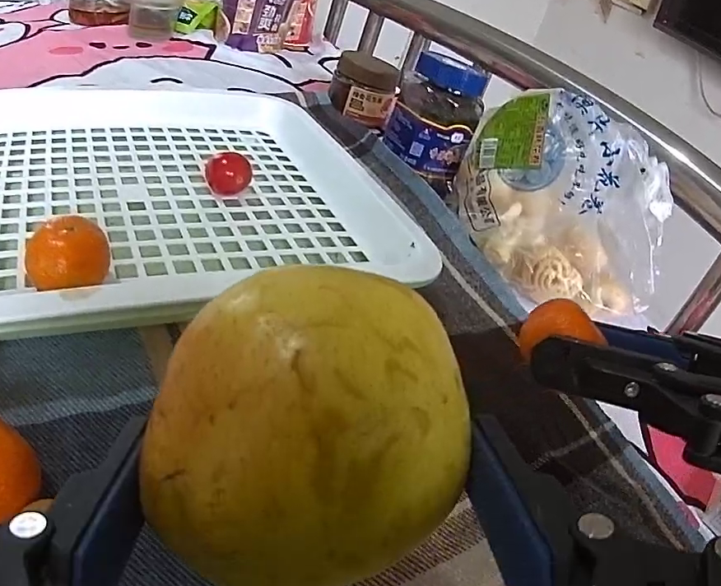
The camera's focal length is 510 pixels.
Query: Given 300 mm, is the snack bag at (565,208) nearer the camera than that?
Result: no
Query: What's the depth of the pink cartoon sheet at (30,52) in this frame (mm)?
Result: 472 mm
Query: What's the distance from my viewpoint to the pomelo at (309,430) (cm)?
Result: 8.3 cm
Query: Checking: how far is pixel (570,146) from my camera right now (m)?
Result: 0.346 m
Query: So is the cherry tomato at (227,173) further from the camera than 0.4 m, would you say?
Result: no
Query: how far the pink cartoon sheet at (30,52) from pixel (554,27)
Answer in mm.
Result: 1736 mm
